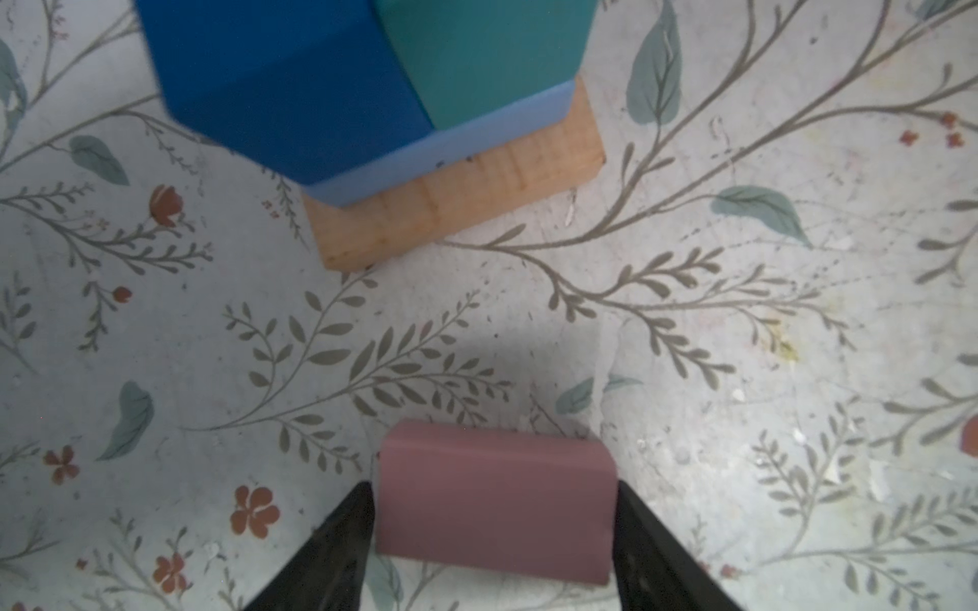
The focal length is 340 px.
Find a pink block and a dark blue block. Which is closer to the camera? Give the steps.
Pink block: pixel (487, 499), depth: about 8.6 cm
Dark blue block: pixel (283, 77), depth: about 4.4 cm
Depths: 4.4 < 8.6
Closer: dark blue block
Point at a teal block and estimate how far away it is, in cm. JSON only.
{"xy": [480, 54], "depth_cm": 5.1}
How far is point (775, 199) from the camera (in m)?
0.092
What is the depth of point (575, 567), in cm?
8.5
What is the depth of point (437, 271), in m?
0.101
